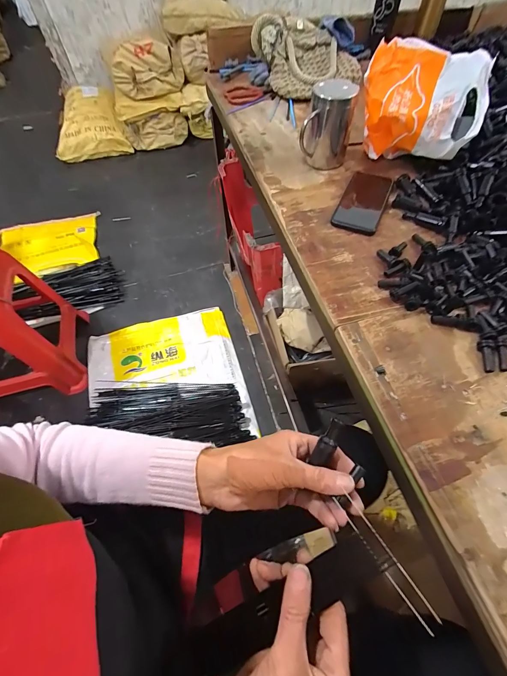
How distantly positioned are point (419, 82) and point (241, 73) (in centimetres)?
52.5

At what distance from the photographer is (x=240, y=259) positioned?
4.115ft

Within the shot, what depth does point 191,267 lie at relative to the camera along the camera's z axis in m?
1.412

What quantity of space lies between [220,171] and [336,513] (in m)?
0.989

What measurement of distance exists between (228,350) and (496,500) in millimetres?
978

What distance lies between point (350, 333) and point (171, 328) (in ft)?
3.226

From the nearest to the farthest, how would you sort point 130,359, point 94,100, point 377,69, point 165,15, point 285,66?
point 377,69
point 285,66
point 130,359
point 165,15
point 94,100

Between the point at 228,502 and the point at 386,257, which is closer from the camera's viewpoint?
the point at 228,502

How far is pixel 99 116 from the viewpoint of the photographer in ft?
5.954

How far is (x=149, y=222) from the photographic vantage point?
1.709m

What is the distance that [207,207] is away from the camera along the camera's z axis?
1.519 meters

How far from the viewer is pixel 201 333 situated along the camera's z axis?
4.082ft

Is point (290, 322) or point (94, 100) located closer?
point (290, 322)

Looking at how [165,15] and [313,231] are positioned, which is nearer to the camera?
[313,231]

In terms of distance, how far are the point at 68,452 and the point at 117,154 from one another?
2091mm

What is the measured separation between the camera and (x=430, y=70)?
0.498 metres

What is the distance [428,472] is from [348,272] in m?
0.275

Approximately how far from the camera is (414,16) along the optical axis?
2.807 feet

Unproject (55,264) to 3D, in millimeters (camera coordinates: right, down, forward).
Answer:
(-939, -350, 1429)

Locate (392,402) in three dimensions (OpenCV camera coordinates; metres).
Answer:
(0.158, 0.073, 0.344)

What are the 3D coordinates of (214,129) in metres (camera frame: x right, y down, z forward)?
(-0.117, -0.629, 0.912)

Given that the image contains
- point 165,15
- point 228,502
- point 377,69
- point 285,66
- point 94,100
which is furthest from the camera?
point 94,100

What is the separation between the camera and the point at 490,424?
0.327m
